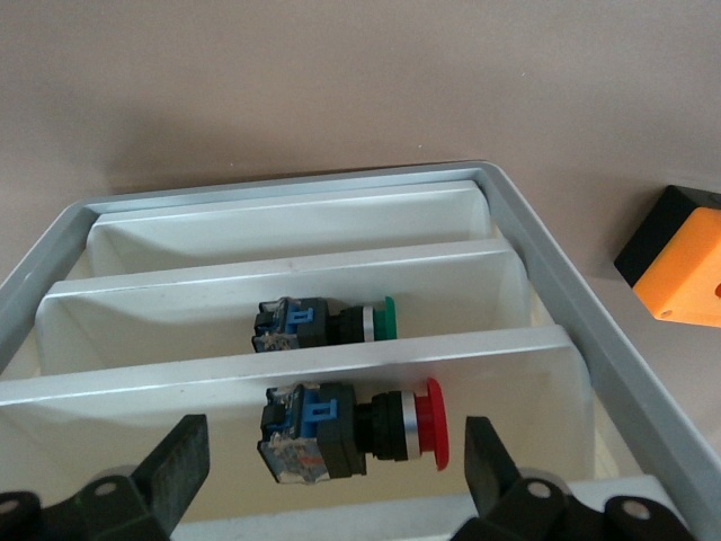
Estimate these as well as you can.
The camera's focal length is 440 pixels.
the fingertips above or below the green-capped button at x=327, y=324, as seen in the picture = below
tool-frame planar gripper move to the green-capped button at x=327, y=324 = 0.010 m to the left, 0.029 m up
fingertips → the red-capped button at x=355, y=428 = 0.018 m
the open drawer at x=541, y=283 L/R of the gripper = right
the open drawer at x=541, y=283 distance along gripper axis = 0.057 m
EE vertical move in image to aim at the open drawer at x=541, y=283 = up
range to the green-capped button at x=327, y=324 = 0.237 m
